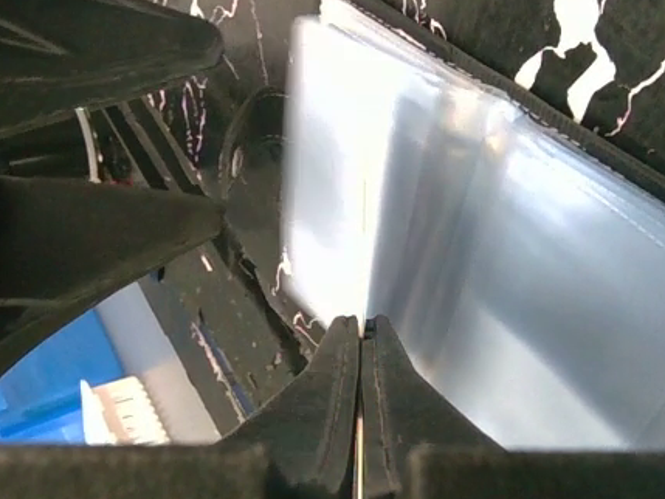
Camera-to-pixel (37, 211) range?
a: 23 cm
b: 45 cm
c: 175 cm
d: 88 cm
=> a
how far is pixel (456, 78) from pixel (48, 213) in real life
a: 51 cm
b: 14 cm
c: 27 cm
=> b
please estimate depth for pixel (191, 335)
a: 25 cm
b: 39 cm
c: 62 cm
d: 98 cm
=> b
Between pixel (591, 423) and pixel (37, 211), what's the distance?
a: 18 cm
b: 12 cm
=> a
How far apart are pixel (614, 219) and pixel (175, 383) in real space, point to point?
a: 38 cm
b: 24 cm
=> a
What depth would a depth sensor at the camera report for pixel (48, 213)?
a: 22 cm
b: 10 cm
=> a
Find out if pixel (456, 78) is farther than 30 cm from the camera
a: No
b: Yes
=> a
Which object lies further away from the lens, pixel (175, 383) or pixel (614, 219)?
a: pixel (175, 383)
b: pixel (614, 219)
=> a
